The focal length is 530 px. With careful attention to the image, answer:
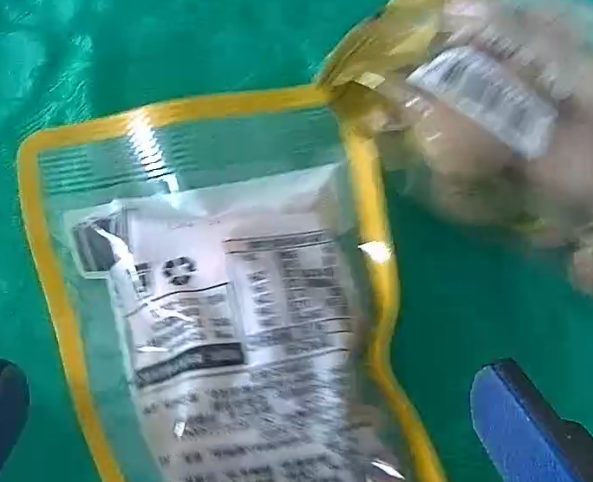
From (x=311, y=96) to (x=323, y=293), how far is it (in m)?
0.061

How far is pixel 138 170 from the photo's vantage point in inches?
5.40

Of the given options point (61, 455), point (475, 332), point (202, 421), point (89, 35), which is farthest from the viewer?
point (89, 35)

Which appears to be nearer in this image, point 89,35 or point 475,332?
point 475,332

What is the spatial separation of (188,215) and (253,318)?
0.032m

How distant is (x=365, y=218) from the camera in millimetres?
142

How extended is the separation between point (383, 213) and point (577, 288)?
0.069 m

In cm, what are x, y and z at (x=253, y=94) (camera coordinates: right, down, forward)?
(-1.2, -4.3, 15.1)

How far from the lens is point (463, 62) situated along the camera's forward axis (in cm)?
11.6

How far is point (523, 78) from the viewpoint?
0.115 m

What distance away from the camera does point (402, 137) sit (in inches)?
5.19

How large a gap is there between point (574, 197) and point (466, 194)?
0.028 metres

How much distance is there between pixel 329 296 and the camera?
0.126m

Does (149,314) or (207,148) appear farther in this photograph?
(207,148)

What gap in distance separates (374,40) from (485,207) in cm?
5.2

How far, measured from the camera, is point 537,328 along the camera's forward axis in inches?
5.90

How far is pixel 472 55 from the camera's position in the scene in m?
0.117

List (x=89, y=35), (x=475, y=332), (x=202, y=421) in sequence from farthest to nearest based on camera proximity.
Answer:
(x=89, y=35) > (x=475, y=332) > (x=202, y=421)

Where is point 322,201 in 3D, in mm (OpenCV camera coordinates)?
(7, -10, 140)

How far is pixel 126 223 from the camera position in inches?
5.16

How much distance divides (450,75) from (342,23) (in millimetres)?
86

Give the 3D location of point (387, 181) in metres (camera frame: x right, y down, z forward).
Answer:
(0.028, -0.018, 0.160)

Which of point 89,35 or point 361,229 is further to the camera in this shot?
point 89,35
